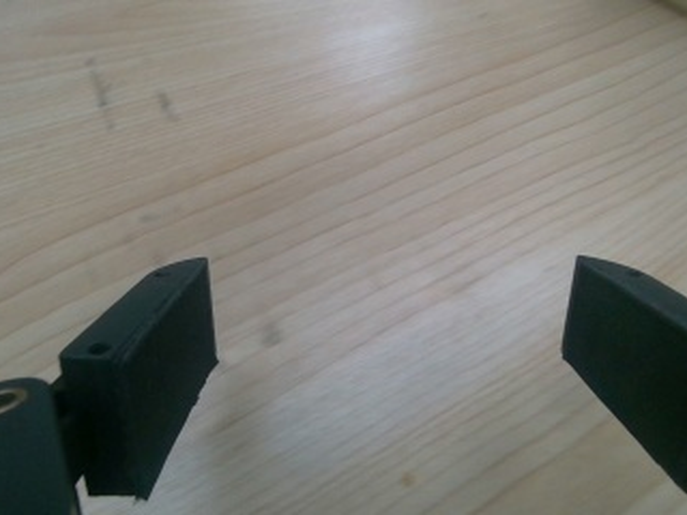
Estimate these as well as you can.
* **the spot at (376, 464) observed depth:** 12 cm
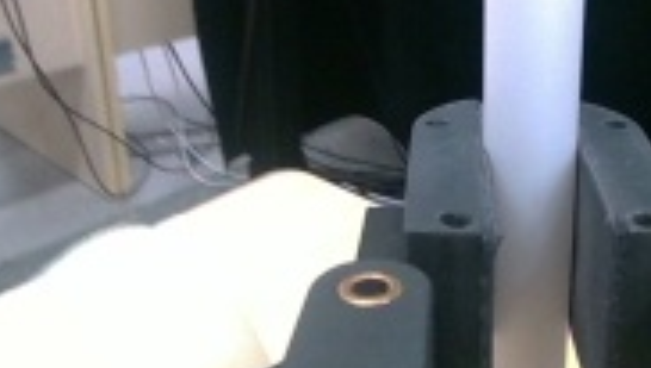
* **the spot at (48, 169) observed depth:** 178 cm
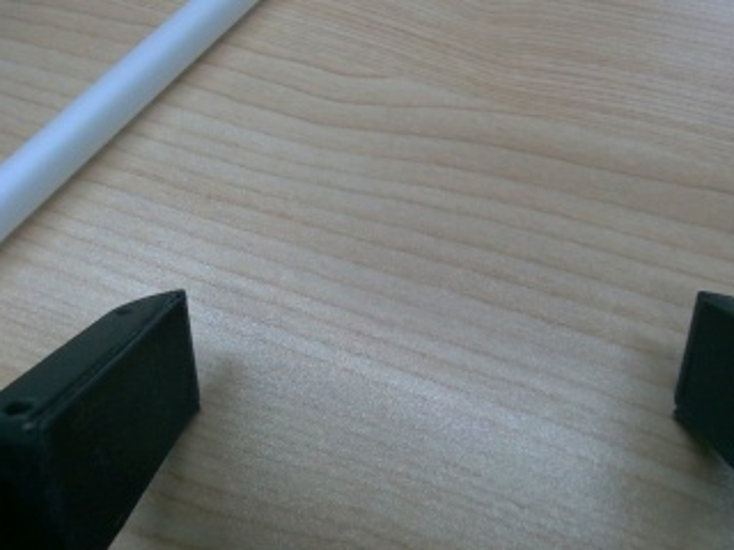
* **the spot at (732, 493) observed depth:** 9 cm
